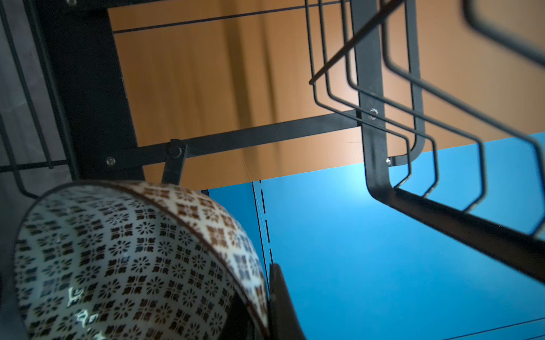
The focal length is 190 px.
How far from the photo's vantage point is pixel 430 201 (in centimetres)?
10.8

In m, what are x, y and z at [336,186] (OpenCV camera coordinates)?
(0.105, 0.031, 0.285)

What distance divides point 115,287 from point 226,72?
0.231 metres

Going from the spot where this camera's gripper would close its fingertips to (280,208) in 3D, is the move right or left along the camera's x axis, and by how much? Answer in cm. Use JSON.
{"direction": "right", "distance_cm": 2.2}

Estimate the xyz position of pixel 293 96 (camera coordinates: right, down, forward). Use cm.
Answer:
(3.7, -8.6, 25.9)

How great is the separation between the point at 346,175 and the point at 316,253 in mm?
122

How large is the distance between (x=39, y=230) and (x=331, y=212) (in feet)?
0.951

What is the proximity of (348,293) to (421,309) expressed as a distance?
0.136 meters

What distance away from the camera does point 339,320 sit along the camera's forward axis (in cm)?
31.8

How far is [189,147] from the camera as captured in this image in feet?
0.436

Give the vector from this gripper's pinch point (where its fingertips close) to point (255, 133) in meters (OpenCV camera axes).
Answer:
(-0.006, -0.071, 0.042)

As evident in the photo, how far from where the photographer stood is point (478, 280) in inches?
12.78

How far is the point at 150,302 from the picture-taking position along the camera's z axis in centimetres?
10.9

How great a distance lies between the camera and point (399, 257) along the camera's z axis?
0.309 m

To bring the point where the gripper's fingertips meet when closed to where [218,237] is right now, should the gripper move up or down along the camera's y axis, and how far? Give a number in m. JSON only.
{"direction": "up", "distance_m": 0.027}

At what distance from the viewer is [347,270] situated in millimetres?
306

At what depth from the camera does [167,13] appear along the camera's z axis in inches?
9.36

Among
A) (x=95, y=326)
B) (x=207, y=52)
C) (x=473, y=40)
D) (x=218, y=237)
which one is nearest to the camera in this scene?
(x=218, y=237)

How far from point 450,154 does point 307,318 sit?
330 millimetres

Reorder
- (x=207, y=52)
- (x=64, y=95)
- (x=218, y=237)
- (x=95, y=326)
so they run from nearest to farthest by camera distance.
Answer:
1. (x=218, y=237)
2. (x=95, y=326)
3. (x=64, y=95)
4. (x=207, y=52)

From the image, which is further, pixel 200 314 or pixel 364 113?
pixel 364 113

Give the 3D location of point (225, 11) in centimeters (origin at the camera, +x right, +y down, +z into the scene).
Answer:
(-5.1, -18.1, 24.2)

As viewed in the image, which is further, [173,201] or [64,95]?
[64,95]

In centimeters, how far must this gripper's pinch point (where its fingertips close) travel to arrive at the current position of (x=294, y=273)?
23.9

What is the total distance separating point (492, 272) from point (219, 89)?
0.522 meters

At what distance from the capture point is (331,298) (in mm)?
311
